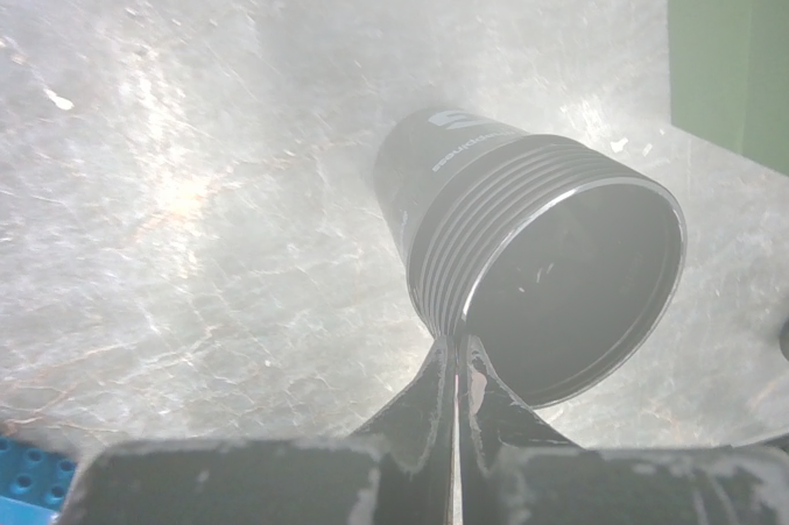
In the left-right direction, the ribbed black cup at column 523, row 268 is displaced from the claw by three centimetres right.
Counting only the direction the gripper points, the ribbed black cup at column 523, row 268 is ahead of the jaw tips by six centimetres.
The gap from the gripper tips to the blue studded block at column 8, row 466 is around twenty-five centimetres.
